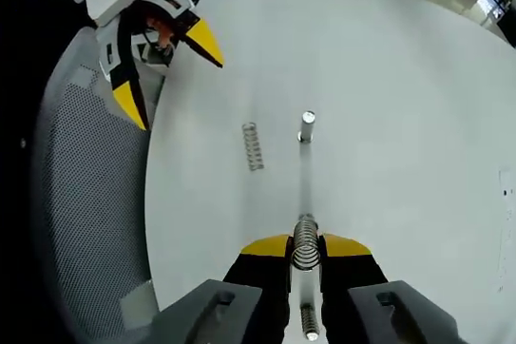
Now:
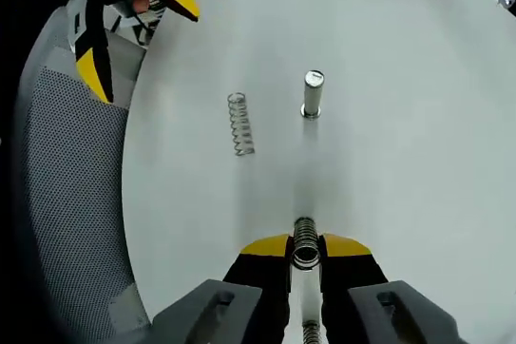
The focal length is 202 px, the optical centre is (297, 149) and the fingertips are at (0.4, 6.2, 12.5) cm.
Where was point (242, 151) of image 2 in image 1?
[254, 167]
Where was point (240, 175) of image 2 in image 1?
[251, 186]
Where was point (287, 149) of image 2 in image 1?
[288, 166]
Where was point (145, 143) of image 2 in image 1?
[169, 159]
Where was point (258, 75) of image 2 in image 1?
[265, 107]
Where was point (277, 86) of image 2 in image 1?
[280, 117]
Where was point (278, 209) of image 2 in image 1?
[282, 212]
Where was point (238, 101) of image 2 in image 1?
[250, 128]
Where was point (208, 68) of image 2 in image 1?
[223, 99]
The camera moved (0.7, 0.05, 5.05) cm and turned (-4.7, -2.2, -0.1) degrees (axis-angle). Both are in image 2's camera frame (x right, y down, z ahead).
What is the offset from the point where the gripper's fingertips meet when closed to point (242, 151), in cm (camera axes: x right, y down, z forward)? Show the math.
Match in image 1: (254, 167)
Lens distortion: small
With the camera's turn undone = (254, 167) rotated by (4.7, 2.2, 0.1) degrees = (262, 150)
Shift in x = 262 - 242 = 20 px
Pixels from centre = 262 - 297 = -35 px
Depth = (focal length * move right - pixels from centre * move ahead) / shift = (202 * 0.7 - (-35) * 5.05) / 20 = (141.4 - (-176.75)) / 20 = 318.15 / 20 = 15.9 cm
Right of the camera ≈ -4.5 cm
Down from the camera ≈ 0.2 cm
Offset = (right, down, depth) - fingertips = (-4.5, 0.2, 15.9) - (0.4, 6.2, 12.5) = (-4.9, -6.0, 3.4) cm
Between the fingers? no
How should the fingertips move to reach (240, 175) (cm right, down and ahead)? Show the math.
Match in image 1: (251, 186)
Lens distortion: small
With the camera's turn undone = (251, 186) rotated by (4.7, 2.2, 0.1) degrees = (260, 169)
Shift in x = 260 - 240 = 20 px
Pixels from centre = 260 - 297 = -37 px
Depth = (focal length * move right - pixels from centre * move ahead) / shift = (202 * 0.7 - (-37) * 5.05) / 20 = (141.4 - (-186.85)) / 20 = 328.25 / 20 = 16.4 cm
Right of the camera ≈ -4.8 cm
Down from the camera ≈ 2.2 cm
Offset = (right, down, depth) - fingertips = (-4.8, 2.2, 16.4) - (0.4, 6.2, 12.5) = (-5.2, -4.0, 3.9) cm
Between the fingers? no
